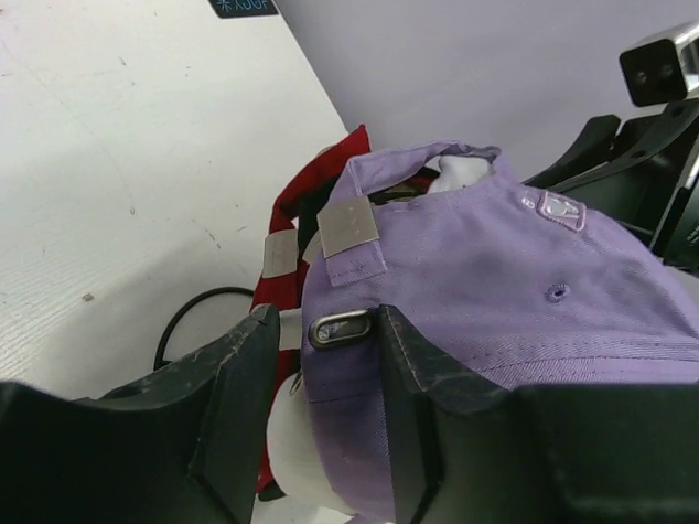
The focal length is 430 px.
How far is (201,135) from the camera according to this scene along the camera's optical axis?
39.2 centimetres

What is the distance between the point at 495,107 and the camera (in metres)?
0.526

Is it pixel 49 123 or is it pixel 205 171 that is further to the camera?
pixel 205 171

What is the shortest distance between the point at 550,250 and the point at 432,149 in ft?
0.204

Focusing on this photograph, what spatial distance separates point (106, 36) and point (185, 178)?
0.422 ft

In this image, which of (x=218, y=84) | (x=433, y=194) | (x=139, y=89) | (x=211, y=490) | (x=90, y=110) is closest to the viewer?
(x=211, y=490)

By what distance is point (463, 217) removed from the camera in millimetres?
156

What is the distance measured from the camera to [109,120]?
33.0 cm

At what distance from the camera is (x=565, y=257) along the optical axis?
0.149 m

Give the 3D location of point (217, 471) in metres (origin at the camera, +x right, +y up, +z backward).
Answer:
(-0.024, -0.038, -0.076)

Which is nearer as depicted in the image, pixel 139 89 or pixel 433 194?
pixel 433 194

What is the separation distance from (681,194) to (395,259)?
0.193m

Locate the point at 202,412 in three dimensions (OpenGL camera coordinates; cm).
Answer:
(-2.4, -2.4, -6.9)

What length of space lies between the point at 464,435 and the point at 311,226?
0.486 ft

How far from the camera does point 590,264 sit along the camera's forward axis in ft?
0.477

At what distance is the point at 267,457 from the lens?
174 millimetres

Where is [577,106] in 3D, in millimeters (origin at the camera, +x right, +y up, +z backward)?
(255, 174, -486)

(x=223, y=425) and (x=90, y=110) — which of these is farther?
(x=90, y=110)

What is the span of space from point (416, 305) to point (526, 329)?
36mm

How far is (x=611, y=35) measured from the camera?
44.5 centimetres

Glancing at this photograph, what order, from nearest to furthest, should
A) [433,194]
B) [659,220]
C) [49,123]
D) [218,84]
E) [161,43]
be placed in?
[433,194] < [659,220] < [49,123] < [161,43] < [218,84]

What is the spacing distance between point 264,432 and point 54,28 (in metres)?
0.359

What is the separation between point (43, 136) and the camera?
0.290 meters
